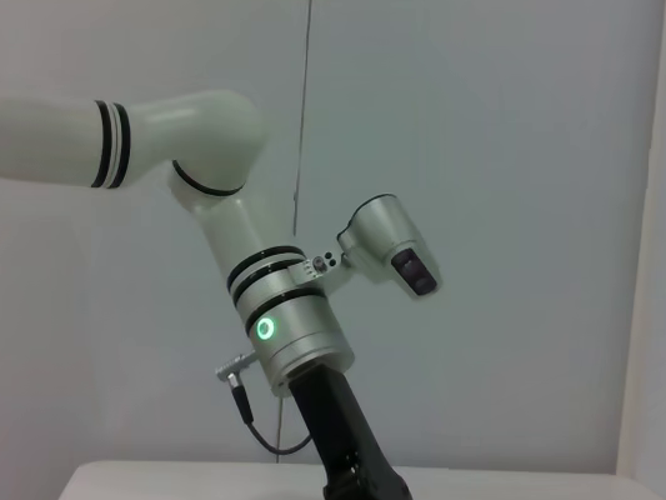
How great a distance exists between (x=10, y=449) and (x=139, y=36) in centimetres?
38.1

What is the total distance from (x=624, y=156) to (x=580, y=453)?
1.005 ft

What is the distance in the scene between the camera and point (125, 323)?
68.0 cm

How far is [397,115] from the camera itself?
2.334 ft

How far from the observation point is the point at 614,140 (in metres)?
0.76

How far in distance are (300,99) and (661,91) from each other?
36.9 centimetres

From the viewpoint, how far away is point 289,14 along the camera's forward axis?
0.68m

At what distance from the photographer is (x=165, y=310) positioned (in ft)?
2.25

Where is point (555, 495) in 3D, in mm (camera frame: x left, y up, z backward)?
(-210, -232, -719)

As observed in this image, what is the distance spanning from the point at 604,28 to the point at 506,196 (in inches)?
7.53

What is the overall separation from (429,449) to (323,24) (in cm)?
42.0

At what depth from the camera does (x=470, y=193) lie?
734mm

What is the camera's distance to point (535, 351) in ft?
2.51

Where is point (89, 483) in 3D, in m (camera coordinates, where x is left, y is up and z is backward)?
(0.207, -0.198, -0.650)

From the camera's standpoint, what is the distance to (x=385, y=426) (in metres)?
0.74

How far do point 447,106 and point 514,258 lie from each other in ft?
0.54

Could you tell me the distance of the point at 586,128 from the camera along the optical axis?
0.76 metres

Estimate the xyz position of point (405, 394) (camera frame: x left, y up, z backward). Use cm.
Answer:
(-7.1, -14.1, -73.8)
